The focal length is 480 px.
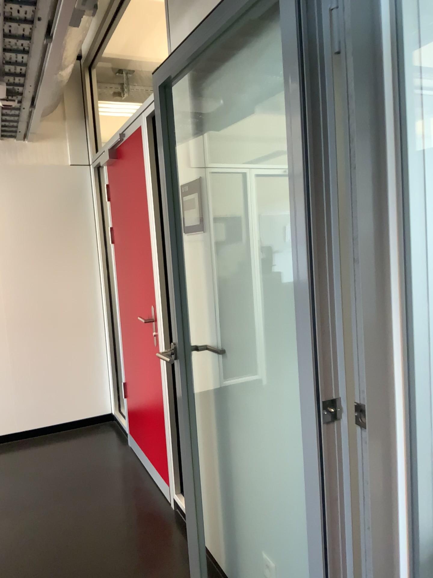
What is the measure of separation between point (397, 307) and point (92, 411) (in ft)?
11.5

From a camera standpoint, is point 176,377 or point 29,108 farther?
point 29,108

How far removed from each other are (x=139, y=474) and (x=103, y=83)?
10.1ft

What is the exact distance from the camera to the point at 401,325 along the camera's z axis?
1.00 meters

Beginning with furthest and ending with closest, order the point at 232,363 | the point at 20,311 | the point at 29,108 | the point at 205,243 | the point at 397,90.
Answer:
the point at 20,311, the point at 29,108, the point at 205,243, the point at 232,363, the point at 397,90

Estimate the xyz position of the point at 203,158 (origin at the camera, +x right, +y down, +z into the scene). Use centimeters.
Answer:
(-5, -49, 184)

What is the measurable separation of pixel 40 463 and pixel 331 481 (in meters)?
2.80

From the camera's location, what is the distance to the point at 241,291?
1.65m

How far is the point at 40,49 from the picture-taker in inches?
82.0

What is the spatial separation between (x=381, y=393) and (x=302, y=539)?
0.65m

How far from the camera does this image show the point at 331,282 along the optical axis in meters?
1.09

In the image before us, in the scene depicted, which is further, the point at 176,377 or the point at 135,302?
the point at 135,302

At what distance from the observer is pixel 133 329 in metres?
3.23

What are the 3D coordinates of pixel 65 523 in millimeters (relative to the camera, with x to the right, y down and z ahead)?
(-810, 1259, 2580)

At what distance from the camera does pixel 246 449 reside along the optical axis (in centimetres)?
173

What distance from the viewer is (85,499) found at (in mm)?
2822

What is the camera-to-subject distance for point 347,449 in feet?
3.78

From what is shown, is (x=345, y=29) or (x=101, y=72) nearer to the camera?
(x=345, y=29)

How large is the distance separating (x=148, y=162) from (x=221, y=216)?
0.36 meters

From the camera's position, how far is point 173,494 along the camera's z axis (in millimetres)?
1978

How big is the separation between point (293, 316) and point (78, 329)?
117 inches

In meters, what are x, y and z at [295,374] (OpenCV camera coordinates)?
(0.22, 0.25, 1.39)

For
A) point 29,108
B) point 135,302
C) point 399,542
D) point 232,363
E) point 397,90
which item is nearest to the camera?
point 397,90
